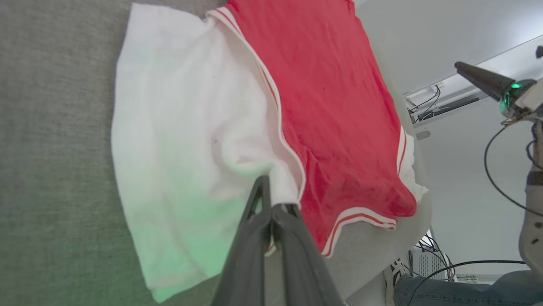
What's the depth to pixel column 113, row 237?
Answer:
Pixel column 113, row 237 has a depth from the camera of 4.1in.
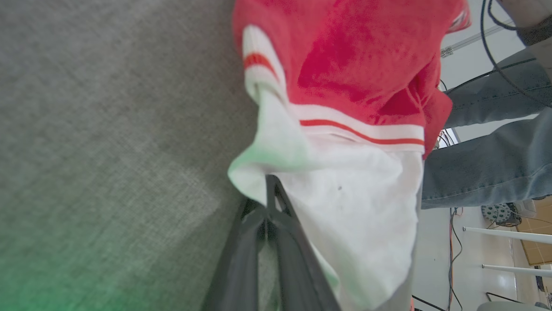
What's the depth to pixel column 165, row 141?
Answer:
Pixel column 165, row 141 has a depth from the camera of 2.8in.
